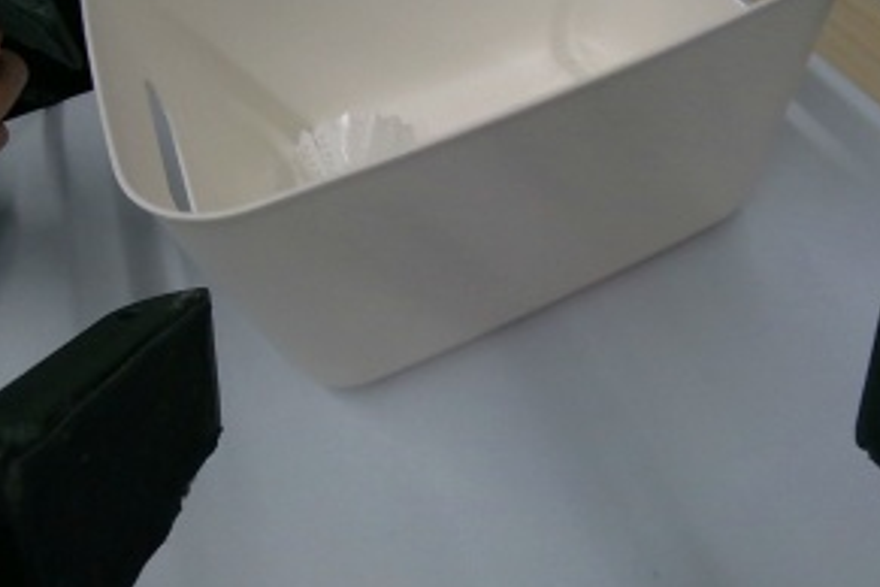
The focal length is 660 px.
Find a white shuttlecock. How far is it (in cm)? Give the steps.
Location: (349, 143)
Endpoints: (299, 160), (404, 122)
Apparent span = √((404 − 299)² + (160 − 122)²) = 112 px
Actual span ≈ 6.4 cm
Distance from the camera = focal length × actual span ÷ apparent span = 660 × 6.4 ÷ 112 = 37.7 cm
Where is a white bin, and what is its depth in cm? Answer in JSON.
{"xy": [512, 22], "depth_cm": 38.6}
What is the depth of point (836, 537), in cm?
25.1
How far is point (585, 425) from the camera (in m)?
0.285
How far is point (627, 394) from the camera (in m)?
0.290
